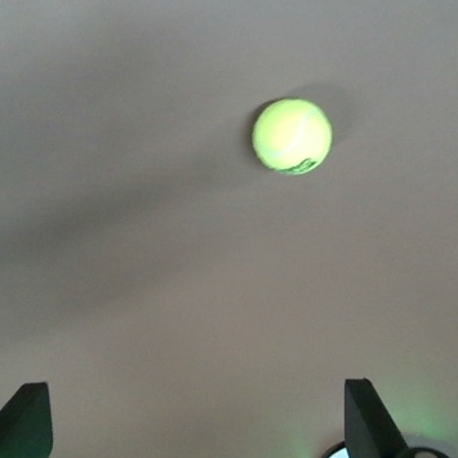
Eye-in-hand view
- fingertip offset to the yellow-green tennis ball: right: 0.066 m, then up: 0.094 m, then forward: 0.275 m
